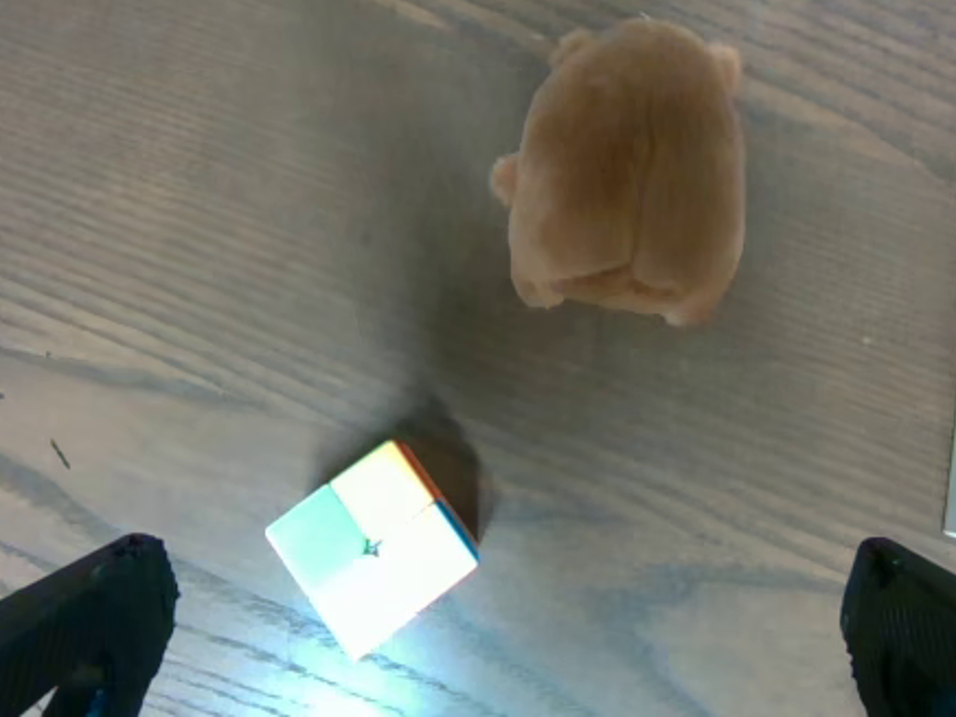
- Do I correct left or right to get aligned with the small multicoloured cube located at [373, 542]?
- left
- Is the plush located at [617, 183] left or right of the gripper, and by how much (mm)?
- 38 mm to the right
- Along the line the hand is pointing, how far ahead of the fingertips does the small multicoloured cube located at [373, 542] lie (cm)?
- 10.0 cm
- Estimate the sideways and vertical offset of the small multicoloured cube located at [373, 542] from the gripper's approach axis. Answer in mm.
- 39 mm to the left, 88 mm down
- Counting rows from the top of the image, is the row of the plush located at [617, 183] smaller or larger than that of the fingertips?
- smaller
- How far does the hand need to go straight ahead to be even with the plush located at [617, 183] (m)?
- 0.153 m
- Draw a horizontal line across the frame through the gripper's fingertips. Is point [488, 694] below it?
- yes
